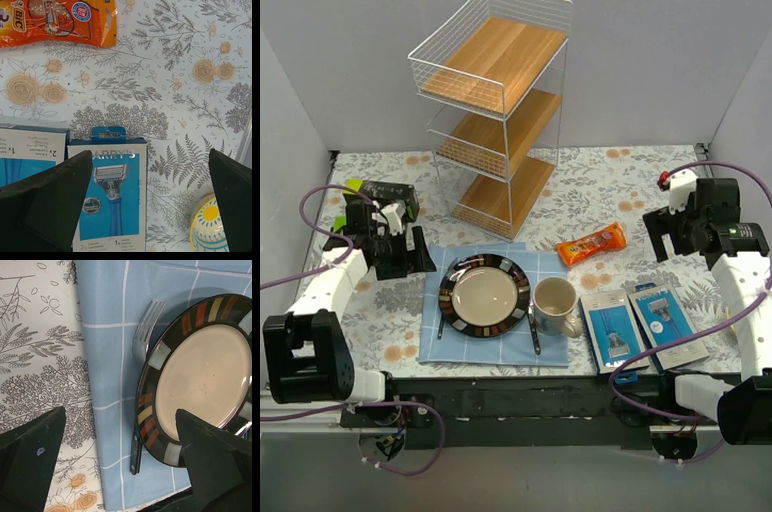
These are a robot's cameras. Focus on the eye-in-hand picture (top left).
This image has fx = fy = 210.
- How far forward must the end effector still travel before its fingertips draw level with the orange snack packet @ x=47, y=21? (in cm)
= 19.1
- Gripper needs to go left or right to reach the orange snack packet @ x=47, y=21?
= left
